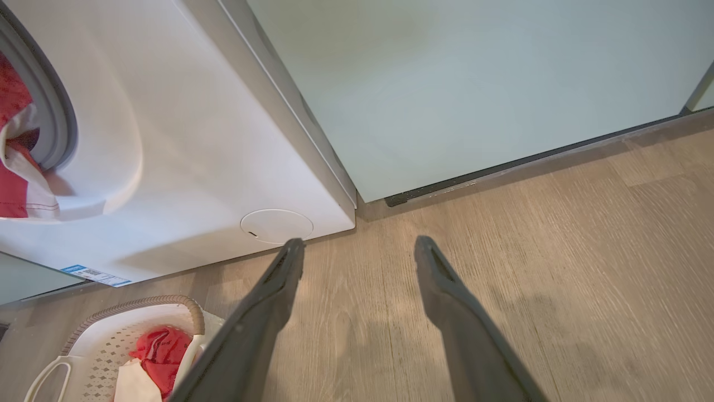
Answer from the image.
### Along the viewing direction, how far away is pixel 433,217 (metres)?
0.453 m

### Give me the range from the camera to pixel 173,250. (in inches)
18.9 in

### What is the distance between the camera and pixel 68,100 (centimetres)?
24.7 cm

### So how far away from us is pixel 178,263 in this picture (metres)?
0.528 m

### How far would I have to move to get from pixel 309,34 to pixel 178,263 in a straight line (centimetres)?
51.3 cm

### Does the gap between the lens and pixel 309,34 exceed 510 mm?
no

